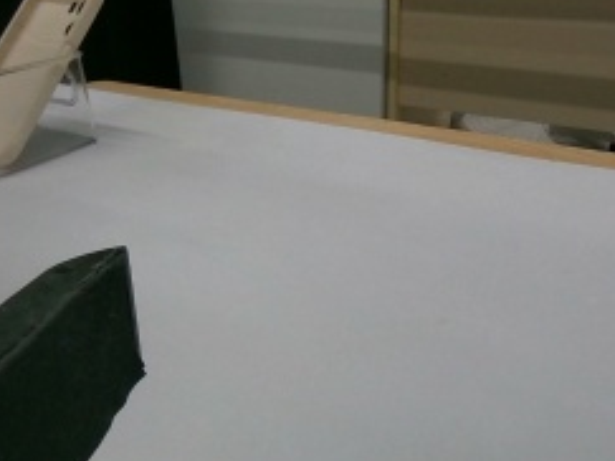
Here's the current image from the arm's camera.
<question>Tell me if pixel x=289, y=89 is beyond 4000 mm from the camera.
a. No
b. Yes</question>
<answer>a.</answer>
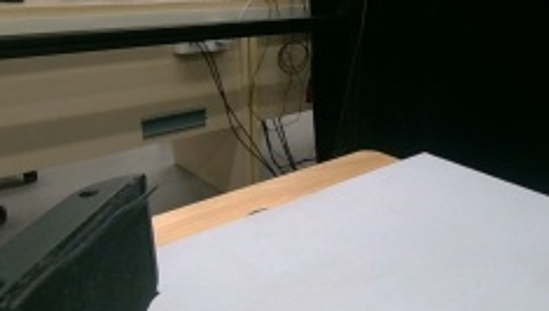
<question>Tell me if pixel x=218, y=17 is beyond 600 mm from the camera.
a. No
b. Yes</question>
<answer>b.</answer>
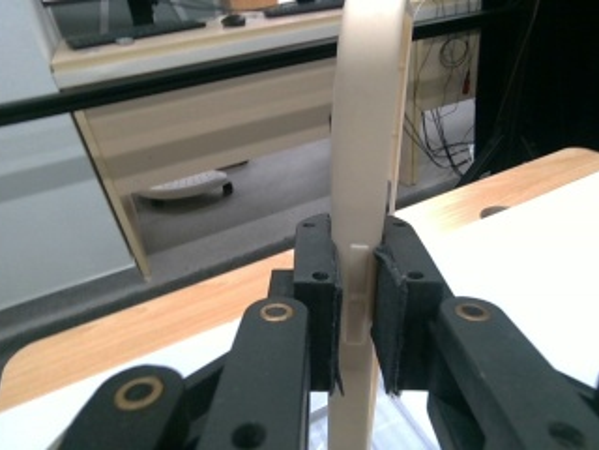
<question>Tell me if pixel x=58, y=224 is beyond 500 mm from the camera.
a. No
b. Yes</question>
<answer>b.</answer>
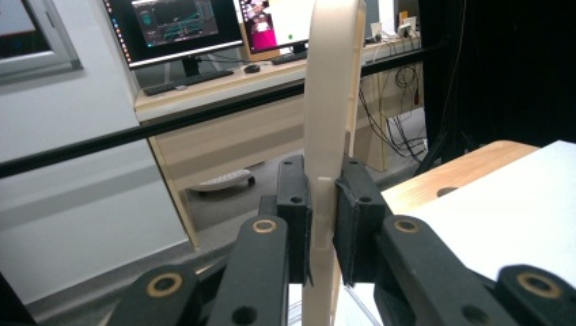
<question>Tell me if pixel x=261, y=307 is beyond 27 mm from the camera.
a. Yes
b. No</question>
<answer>a.</answer>
